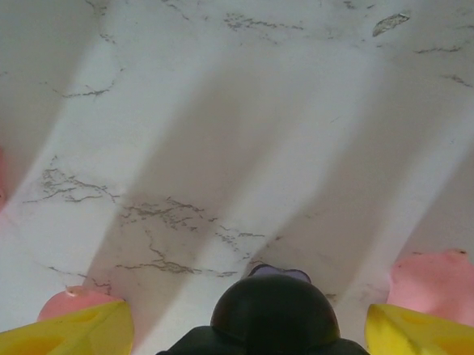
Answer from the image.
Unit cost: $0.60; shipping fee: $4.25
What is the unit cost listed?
$0.60 per unit
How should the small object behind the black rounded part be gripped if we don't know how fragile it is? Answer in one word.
Gently
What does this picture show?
A white marble-patterned surface with pink items near the edges, a small purple object partly hidden behind a black rounded part, and yellow gripper fingers at the bottom corners.
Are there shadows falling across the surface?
Yes, broad soft shadows fall across it.
